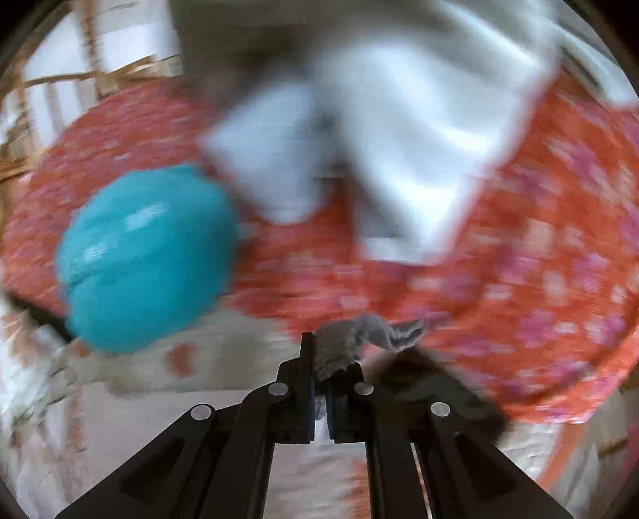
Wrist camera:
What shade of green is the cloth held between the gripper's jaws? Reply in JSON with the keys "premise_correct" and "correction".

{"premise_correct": false, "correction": "The cloth held between the jaws is grey, not green."}

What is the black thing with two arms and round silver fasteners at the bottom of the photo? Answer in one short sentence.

It is a two-jaw gripper.

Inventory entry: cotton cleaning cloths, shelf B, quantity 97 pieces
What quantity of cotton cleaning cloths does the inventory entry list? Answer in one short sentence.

The entry lists 97 pieces.

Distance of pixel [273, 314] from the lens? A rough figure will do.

32 cm

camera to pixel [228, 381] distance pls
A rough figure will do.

26 cm

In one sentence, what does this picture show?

A blurry wrist-camera view shows a black two-jaw gripper pinching a bit of grey fabric above a red-orange floral cloth, with a rounded teal bundle and shiny pale material nearby.

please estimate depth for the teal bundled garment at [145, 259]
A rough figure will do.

26 cm

